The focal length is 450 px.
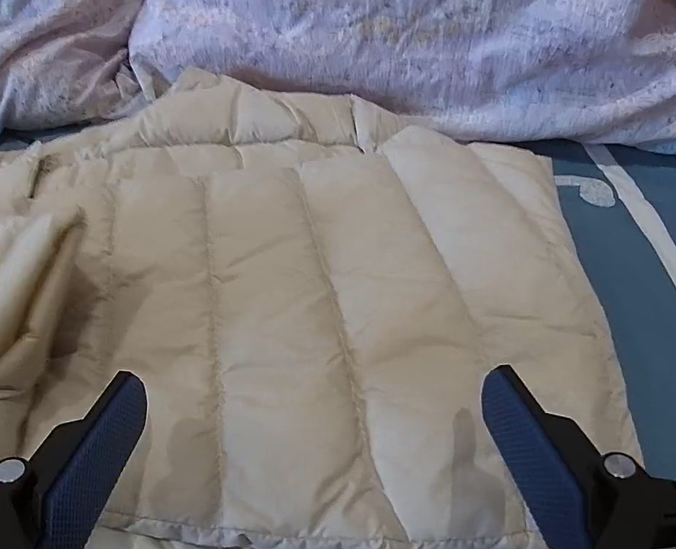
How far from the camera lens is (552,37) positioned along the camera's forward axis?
247 mm

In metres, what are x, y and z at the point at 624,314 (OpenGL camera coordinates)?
(0.159, -0.024, -0.215)

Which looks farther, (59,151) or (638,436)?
(59,151)

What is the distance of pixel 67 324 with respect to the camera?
0.154 m

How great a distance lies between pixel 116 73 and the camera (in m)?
0.301

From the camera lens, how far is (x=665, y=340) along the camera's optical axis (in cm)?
20.4

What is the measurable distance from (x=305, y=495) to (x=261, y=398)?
0.115ft

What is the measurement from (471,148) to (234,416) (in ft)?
0.576

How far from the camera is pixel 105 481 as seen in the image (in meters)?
0.082

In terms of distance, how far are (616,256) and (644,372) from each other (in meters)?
0.082

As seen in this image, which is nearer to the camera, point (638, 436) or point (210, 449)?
point (210, 449)

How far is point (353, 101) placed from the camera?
280 millimetres

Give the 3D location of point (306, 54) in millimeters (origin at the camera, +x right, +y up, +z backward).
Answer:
(-19, 144, -273)

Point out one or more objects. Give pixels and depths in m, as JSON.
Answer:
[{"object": "beige padded sleeve", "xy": [8, 287], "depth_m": 0.120}]

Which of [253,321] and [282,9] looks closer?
[253,321]

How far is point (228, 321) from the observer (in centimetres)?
16.2

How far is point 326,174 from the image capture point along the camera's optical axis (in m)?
0.216

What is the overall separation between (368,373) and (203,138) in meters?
0.174
